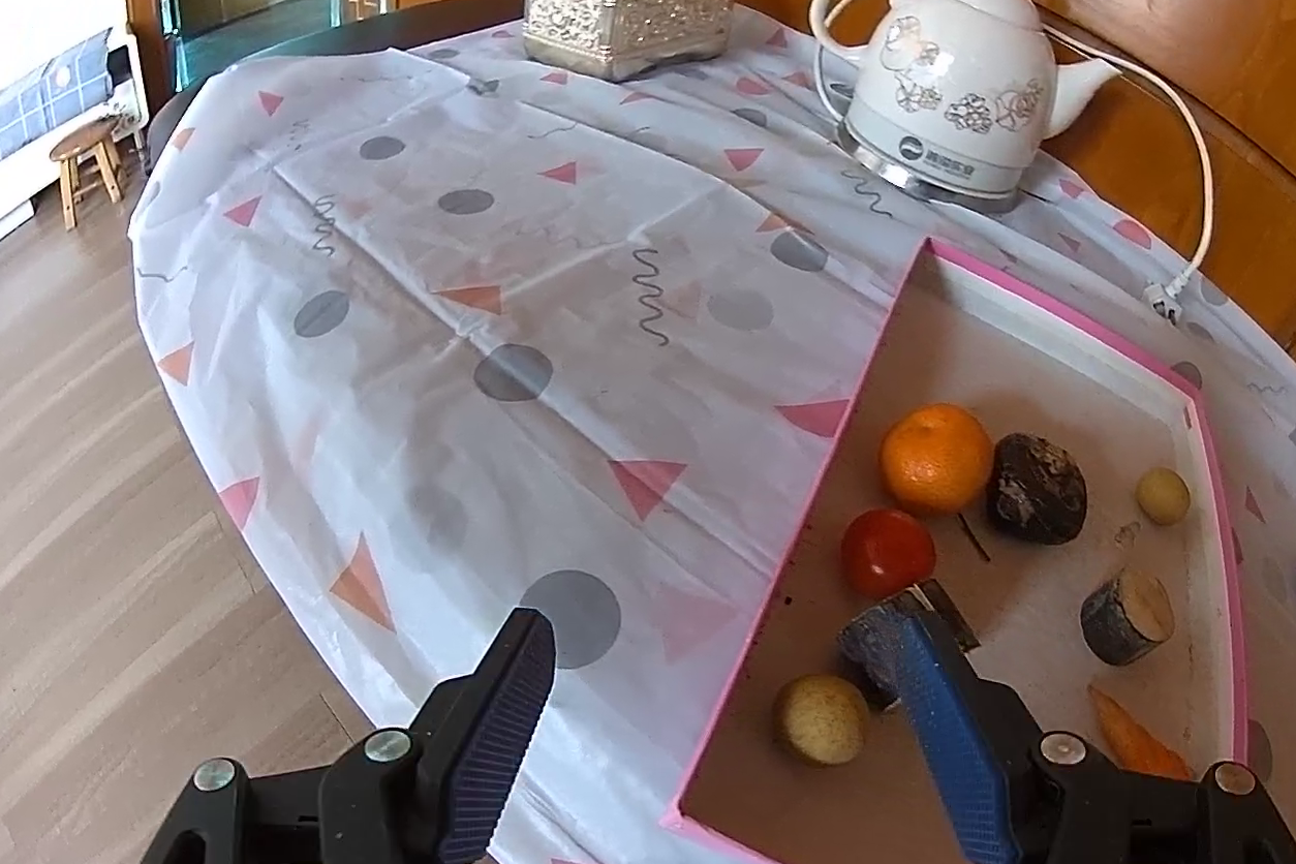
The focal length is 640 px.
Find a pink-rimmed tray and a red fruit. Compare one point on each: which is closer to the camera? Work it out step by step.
Pink-rimmed tray: at (1038, 360), depth ~ 30.7 cm
Red fruit: at (889, 553), depth ~ 18.7 cm
Comparison: 18.7 < 30.7
Closer: red fruit
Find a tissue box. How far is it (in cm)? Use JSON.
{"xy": [630, 10], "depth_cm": 41.1}
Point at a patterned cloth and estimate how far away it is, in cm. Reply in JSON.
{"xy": [481, 310], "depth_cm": 25.1}
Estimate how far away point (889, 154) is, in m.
0.413
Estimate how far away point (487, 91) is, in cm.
40.2
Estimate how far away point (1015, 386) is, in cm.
28.9
